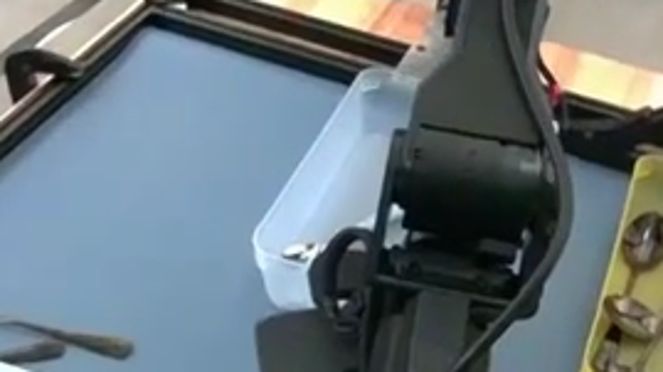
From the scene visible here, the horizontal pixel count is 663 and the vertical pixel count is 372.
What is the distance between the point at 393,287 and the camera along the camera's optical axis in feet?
1.21

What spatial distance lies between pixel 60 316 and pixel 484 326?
37.6 centimetres

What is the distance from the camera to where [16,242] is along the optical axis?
66.5 cm

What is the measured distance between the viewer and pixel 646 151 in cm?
75.6

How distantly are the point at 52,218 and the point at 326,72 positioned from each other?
317mm

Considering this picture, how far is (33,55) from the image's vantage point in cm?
80.0

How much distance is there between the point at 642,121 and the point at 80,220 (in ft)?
1.69

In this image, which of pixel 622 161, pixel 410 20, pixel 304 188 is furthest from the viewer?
pixel 410 20

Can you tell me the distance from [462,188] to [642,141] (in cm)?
46.3

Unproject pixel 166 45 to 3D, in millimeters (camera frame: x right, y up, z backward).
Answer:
(-175, 147, -874)

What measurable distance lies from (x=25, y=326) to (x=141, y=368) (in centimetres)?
9.9

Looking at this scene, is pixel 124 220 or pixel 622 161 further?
pixel 622 161

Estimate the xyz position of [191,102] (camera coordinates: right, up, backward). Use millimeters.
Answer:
(-138, 81, -807)

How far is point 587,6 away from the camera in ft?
8.84

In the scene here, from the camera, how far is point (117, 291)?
2.073 feet

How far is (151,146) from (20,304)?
0.666 feet

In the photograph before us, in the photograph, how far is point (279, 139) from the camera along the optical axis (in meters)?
0.77

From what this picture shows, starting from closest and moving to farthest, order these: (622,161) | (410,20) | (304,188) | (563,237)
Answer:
(563,237) → (304,188) → (622,161) → (410,20)

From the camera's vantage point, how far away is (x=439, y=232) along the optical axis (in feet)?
1.21

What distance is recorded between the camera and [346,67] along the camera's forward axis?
2.767 feet

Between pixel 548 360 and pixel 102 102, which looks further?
pixel 102 102

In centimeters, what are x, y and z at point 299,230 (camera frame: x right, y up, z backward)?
(-2.7, -3.9, -67.4)

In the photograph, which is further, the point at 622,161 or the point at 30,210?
the point at 622,161
